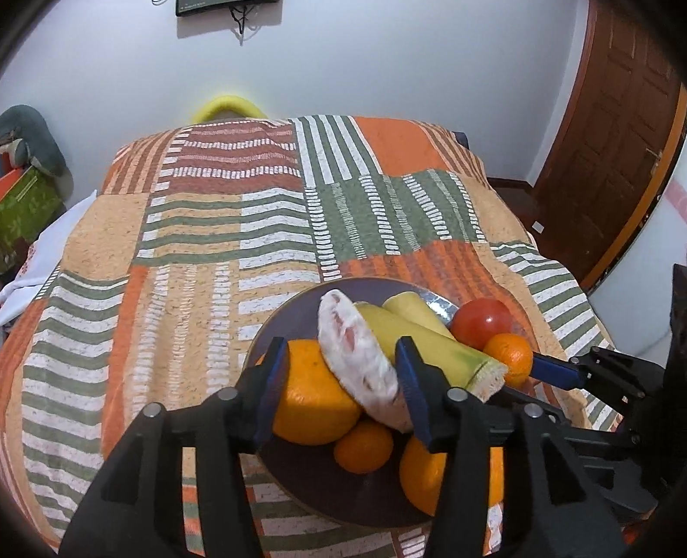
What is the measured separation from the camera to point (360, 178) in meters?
0.32

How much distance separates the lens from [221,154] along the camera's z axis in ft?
1.04

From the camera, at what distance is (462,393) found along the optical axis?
7.4 cm

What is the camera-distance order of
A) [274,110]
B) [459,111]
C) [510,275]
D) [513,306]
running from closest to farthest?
[513,306]
[510,275]
[274,110]
[459,111]

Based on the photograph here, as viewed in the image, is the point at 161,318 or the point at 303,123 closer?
the point at 161,318

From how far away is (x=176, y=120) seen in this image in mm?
813

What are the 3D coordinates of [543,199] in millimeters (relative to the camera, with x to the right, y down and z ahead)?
(1540, -605, 1558)

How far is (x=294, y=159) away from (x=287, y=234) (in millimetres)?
155

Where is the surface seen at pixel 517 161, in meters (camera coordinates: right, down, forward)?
(1.295, -0.866, 1.530)

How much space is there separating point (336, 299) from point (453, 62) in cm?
142.8

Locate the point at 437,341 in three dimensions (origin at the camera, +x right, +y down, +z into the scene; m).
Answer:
(0.054, 0.036, 0.142)

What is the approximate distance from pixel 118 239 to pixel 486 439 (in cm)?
34.0

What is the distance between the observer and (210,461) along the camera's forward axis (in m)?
0.05

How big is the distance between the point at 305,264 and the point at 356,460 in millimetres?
175

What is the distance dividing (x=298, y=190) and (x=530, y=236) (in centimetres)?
39.9

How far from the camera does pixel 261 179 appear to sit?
30.6 cm

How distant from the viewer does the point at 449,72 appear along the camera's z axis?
0.94 meters

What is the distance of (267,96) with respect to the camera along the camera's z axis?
2.913 ft

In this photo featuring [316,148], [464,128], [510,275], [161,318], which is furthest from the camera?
[464,128]

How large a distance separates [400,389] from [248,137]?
0.39 m

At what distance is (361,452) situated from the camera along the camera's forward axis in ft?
0.38

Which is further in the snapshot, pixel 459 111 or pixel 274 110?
pixel 459 111

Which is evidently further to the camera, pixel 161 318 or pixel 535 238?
pixel 535 238
